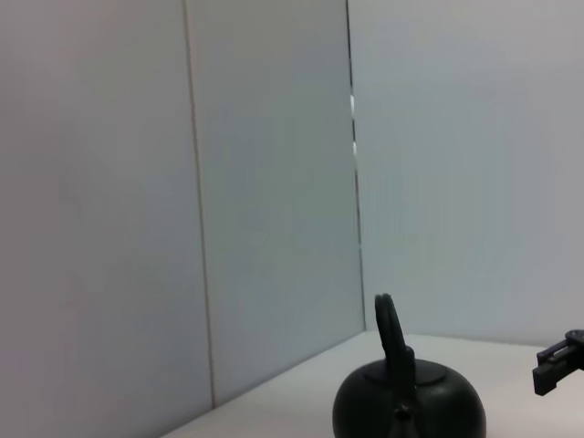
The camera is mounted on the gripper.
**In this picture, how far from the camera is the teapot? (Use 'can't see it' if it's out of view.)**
40.9 centimeters

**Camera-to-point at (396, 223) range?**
95.2 centimeters

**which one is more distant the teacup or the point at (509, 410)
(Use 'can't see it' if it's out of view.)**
can't see it

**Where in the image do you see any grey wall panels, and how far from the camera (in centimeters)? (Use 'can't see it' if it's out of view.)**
(273, 183), 77.6 centimeters

